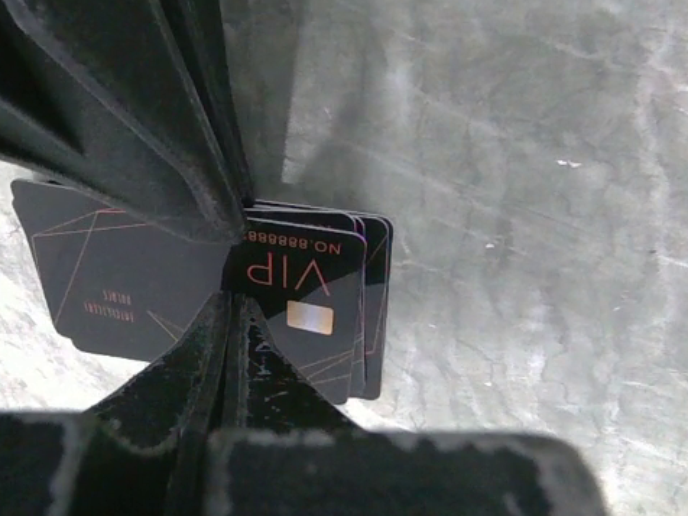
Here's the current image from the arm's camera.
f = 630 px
> Is the spot at [662, 262] or the fanned black credit cards at [112, 278] the nearer one? Answer in a sentence.
The spot at [662, 262] is in front.
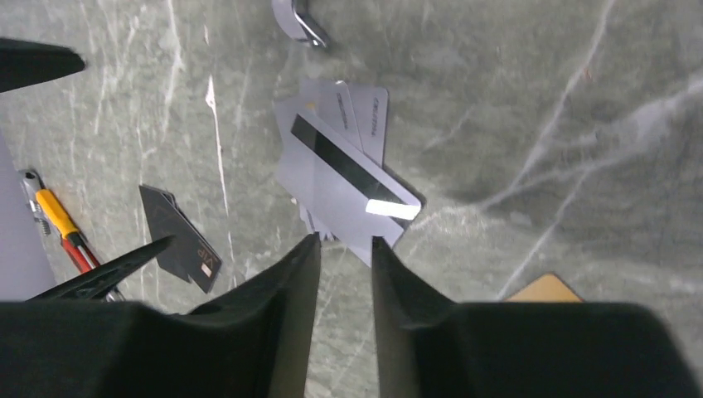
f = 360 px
> Is the silver cards at [343, 182] or the spot at [597, 69] the nearer one? Answer in a sentence.
The spot at [597, 69] is in front.
